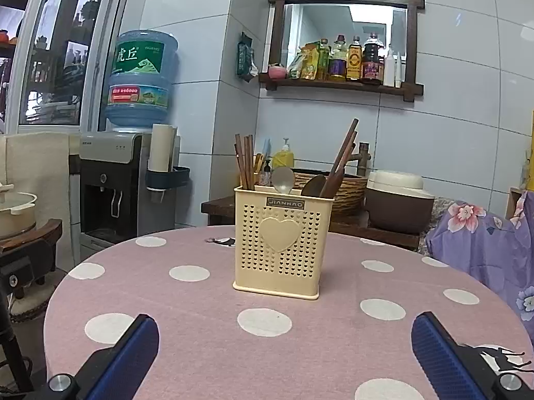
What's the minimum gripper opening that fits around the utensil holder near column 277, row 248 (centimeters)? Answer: 13.2
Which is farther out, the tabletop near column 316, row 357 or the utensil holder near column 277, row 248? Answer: utensil holder
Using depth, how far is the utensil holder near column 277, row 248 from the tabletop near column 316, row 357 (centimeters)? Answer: 17.9
